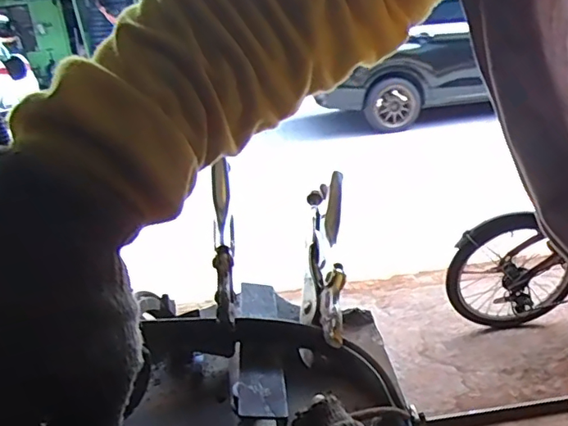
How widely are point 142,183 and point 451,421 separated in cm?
148.1

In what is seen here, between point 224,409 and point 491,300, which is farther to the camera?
point 491,300

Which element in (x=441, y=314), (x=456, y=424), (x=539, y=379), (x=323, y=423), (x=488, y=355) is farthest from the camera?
(x=441, y=314)

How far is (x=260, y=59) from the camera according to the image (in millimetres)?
249

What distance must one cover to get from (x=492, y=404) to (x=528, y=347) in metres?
0.401

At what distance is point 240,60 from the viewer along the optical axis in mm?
241

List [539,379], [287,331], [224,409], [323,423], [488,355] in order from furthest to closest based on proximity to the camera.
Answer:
[488,355], [539,379], [224,409], [287,331], [323,423]

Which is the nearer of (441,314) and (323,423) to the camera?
(323,423)

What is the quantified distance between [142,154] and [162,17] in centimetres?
6.3

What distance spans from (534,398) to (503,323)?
498 mm

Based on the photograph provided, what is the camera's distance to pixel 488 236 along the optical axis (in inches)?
71.73

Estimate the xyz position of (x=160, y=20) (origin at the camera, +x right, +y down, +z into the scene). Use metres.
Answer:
(-0.054, -0.084, 0.235)

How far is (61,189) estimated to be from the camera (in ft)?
0.696

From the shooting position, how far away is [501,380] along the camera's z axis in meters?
1.640

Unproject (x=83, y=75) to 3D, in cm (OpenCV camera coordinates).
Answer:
(-7.9, -5.4, 21.2)

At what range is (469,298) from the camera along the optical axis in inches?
77.93

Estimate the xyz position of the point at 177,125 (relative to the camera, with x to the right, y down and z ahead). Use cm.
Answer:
(-4.4, -3.6, 22.4)

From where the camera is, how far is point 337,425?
0.271 meters

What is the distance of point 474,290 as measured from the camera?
1972 mm

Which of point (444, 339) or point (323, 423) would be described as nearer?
point (323, 423)

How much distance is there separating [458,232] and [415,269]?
302 millimetres

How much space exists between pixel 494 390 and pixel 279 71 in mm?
1592

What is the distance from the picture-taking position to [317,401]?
284mm
